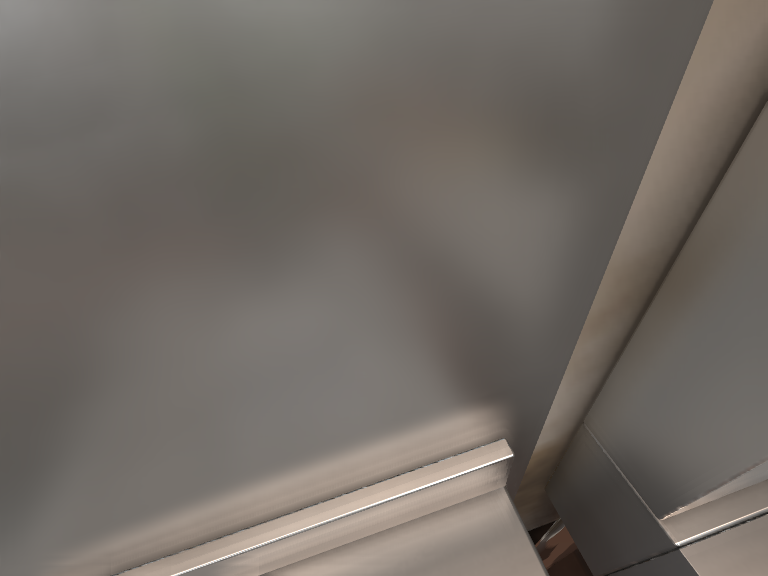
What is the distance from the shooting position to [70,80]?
0.280 ft

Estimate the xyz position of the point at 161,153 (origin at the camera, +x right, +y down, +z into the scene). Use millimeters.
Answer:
(-72, -43, 101)

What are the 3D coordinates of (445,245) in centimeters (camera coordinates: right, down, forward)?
(3.0, -2.1, 15.4)

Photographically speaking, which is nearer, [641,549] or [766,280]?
[766,280]

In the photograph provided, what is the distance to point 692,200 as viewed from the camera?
7.01 inches

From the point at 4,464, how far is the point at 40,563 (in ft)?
0.56

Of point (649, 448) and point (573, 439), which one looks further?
point (573, 439)

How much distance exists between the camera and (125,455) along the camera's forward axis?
195 mm

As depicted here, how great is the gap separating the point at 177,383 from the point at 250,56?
15.8 cm

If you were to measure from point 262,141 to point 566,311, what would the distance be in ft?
0.69

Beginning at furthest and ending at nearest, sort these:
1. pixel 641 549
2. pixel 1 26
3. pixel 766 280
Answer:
pixel 641 549 → pixel 766 280 → pixel 1 26

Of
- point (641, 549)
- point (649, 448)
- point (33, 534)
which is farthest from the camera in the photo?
point (641, 549)

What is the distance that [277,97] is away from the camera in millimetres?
99

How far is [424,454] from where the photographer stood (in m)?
0.32

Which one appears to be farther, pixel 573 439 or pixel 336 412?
pixel 573 439

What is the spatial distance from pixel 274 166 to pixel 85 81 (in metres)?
0.05

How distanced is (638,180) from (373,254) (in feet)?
0.46

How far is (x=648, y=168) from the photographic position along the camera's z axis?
0.15 m

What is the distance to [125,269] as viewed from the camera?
122 mm

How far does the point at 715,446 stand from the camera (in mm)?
216

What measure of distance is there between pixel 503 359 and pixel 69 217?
0.814 feet

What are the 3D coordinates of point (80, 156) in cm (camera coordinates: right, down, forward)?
(-9.3, -4.0, 9.6)

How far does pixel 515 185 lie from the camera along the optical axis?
0.467 feet
